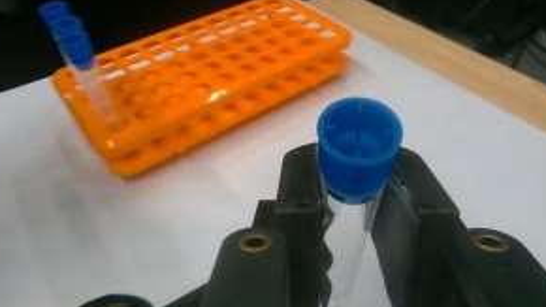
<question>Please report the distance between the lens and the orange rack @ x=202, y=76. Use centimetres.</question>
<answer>33.7cm</answer>
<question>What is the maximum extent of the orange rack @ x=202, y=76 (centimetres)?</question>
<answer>23.9cm</answer>
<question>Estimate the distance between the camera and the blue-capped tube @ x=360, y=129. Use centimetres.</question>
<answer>7.3cm</answer>
